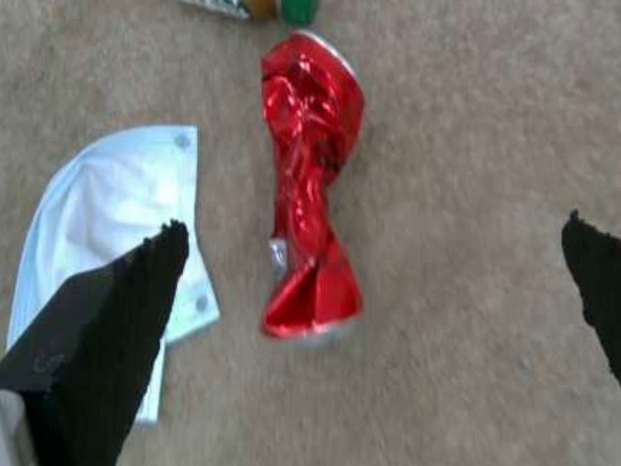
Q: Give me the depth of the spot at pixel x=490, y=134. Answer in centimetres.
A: Roughly 25.7 centimetres.
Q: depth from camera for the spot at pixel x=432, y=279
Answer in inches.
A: Roughly 9.7 inches.
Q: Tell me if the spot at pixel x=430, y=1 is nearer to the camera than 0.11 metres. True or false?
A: False.
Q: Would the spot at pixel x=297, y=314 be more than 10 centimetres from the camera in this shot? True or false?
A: True.
